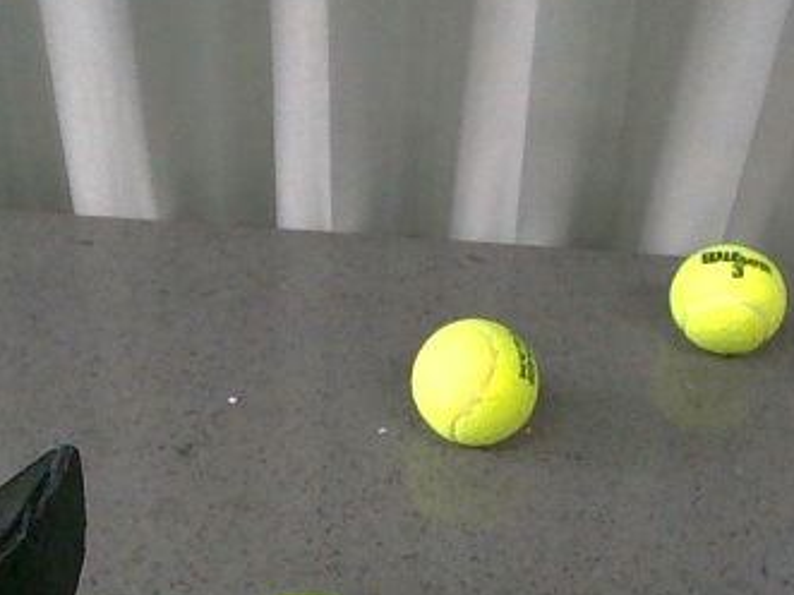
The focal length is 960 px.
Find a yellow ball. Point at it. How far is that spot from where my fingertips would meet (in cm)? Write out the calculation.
Where the fingertips would meet: at (464, 489), depth ≈ 10.2 cm
Yellow ball: at (725, 291), depth ≈ 57.8 cm
Forward = object depth - fingertip depth = 57.8 - 10.2 = 47.6 cm
Right of the fingertips ≈ 20.0 cm
Down from the fingertips ≈ -1.9 cm
Total distance = sqrt(forward^2 + right^2 + down^2) = sqrt(47.6^2 + 20.0^2 + (-1.9)^2) = 51.7 cm
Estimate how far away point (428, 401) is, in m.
0.503
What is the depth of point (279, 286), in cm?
65.3
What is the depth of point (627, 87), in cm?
66.6
